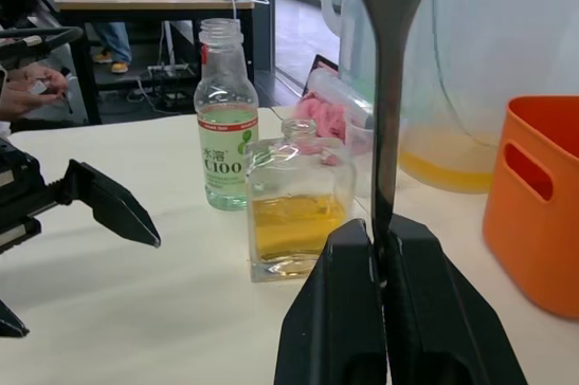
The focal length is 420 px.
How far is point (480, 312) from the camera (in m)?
0.07
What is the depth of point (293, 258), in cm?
37.5
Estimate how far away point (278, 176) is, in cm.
35.1
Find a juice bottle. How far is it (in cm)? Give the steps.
Location: (228, 116)
Edge pixels: (223, 19), (229, 210)
Apparent size = √((229 − 223)² + (210 − 19)²) = 191 px
Real size ≈ 19.4 cm
Distance = focal length × real size ÷ apparent size = 420 × 19.4 ÷ 191 = 42.7 cm
